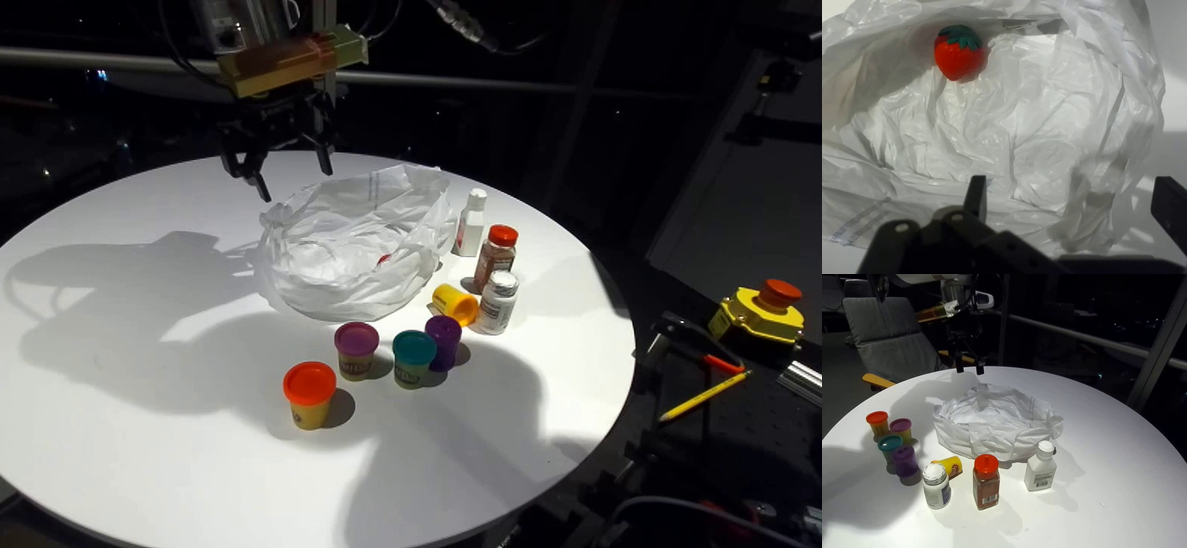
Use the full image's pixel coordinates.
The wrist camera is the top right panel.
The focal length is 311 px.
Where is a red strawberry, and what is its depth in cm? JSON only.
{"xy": [958, 58], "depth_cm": 26.9}
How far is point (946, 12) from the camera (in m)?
0.227
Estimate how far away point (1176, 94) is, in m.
0.270
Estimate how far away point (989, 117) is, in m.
0.315
